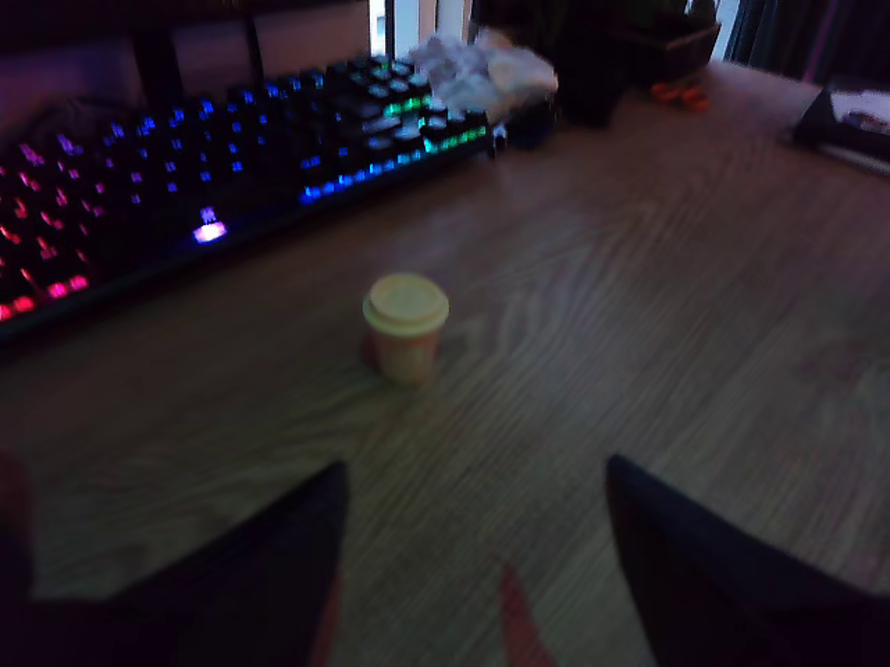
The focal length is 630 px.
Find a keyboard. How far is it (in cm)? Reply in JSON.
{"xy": [116, 207], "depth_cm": 31.1}
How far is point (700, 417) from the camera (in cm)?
27.6
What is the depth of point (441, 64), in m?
0.53
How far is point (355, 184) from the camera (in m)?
0.37
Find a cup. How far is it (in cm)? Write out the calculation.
Position in the image: (406, 309)
Edges: (386, 377), (415, 274)
Apparent span = sqrt((415 - 386)^2 + (377 - 274)^2) = 107 px
Physical span: about 4.8 cm
Depth = focal length * physical span / apparent span = 630 * 4.8 / 107 = 28.3 cm
